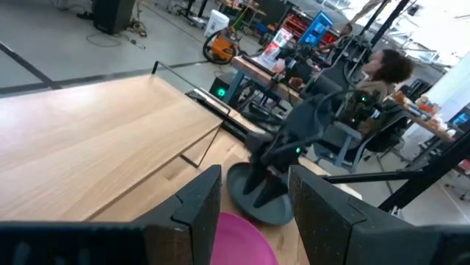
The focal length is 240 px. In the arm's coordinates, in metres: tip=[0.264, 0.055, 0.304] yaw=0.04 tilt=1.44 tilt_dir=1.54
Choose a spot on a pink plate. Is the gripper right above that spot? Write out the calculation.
Pink plate: pixel (242, 247)
Spot straight below the gripper: below the picture
Error right in the picture: about 0.161 m
Error up in the picture: about 0.223 m
Picture right, in the arm's axes = (cos(yaw), sin(yaw)) = (cos(0.04), sin(0.04)) = (0.999, 0.040)
Picture up, in the arm's axes = (-sin(yaw), cos(yaw)) = (-0.040, 0.999)
Move = error right * picture right + error up * picture up = 0.161 * (0.999, 0.040) + 0.223 * (-0.040, 0.999) = (0.152, 0.229) m
New position = tip + move = (0.264, 0.055) + (0.152, 0.229) = (0.416, 0.284) m
Distance to move = sqrt(0.152^2 + 0.229^2) = 0.275 m
Lined up (within 0.02 m)? 0.275 >= 0.02, so no
